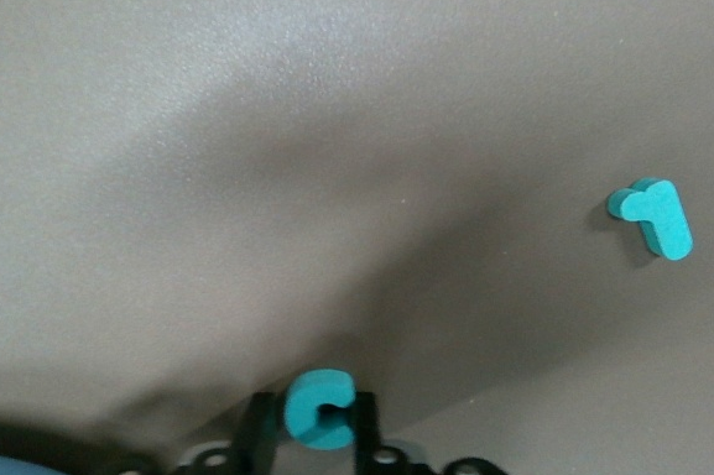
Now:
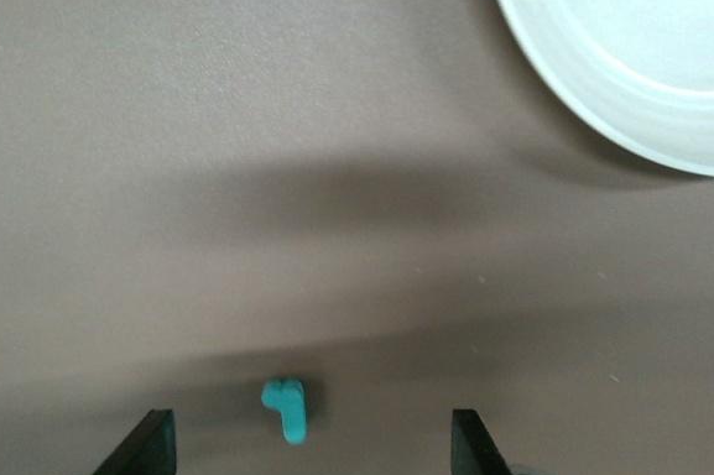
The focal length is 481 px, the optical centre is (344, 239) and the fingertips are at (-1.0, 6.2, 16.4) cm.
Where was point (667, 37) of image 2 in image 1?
out of view
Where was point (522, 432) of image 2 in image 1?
out of view
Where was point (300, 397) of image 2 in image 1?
[676, 198]
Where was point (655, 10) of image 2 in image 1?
out of view
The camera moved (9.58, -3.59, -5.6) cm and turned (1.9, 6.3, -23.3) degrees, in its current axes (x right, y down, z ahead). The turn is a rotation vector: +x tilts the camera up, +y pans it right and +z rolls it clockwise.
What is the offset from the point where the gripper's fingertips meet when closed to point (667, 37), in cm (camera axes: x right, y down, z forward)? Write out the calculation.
Match in image 1: out of view, so can't triangulate
Estimated depth ≈ 17.1 cm
Right of the camera ≈ 11.6 cm
Down from the camera ≈ -7.3 cm
From the fingertips = (right, down, depth) - fingertips = (11.6, -7.3, 17.1) - (-1.0, 6.2, 16.4) = (12.6, -13.5, 0.7) cm
Is that point where the fingertips would close? no
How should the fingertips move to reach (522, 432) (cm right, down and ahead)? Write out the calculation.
Match in image 1: out of view, so can't triangulate
Estimated depth ≈ 21.2 cm
Right of the camera = (x - centre x) · depth / focal length = (522 - 344) · 21.2 / 481 = 7.8 cm
Down from the camera = (y - centre y) · depth / focal length = (432 - 239) · 21.2 / 481 = 8.5 cm
From the fingertips = (right, down, depth) - fingertips = (7.8, 8.5, 21.2) - (-1.0, 6.2, 16.4) = (8.8, 2.3, 4.8) cm
Is that point where the fingertips would close? no
